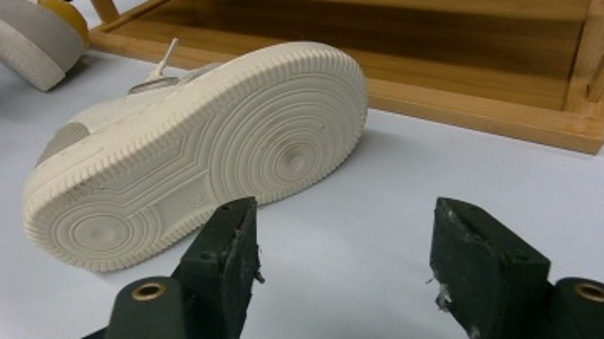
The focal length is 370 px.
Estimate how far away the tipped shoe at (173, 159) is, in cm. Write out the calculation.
Real size: about 15.8 cm
Endpoints: (23, 225), (363, 76)
Apparent size = sqrt((363 - 23)^2 + (225 - 76)^2) = 371 px
Distance from the camera = focal length * real size / apparent size = 370 * 15.8 / 371 = 15.8 cm
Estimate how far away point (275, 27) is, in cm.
34.2
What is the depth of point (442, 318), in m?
0.142
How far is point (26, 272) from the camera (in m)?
0.184
